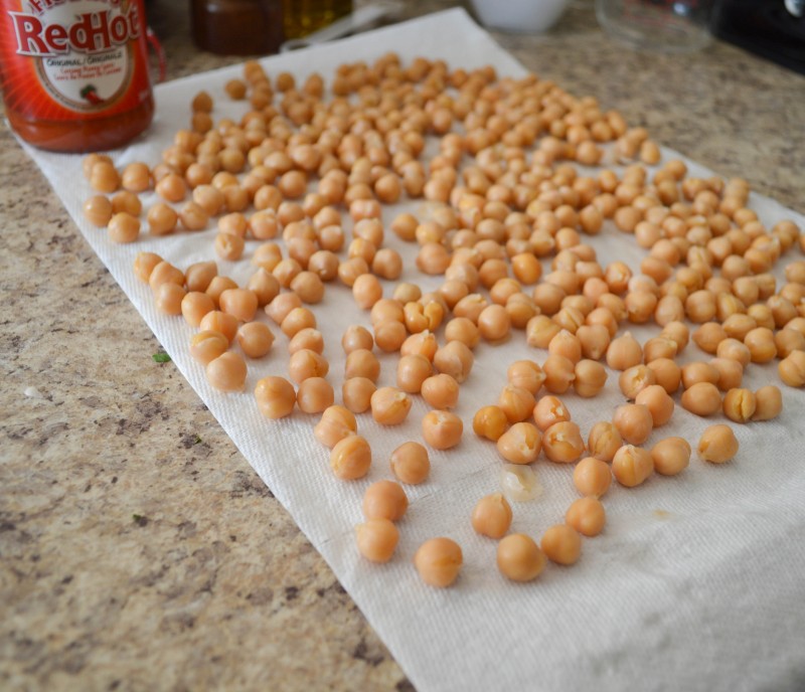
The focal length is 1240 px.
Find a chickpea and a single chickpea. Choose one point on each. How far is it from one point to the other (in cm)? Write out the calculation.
Chickpea: at (439, 561), depth ≈ 28.7 cm
Single chickpea: at (520, 557), depth ≈ 28.9 cm
Offset in the image plane ≈ 1.9 cm
Depth offset = 28.9 − 28.7 = 0.2 cm
Distance = √(offset in the image plane² + depth offset²) = √(1.9² + 0.2²) = 1.9 cm
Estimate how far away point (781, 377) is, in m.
0.367
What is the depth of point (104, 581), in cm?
28.3
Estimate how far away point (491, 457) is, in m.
0.330
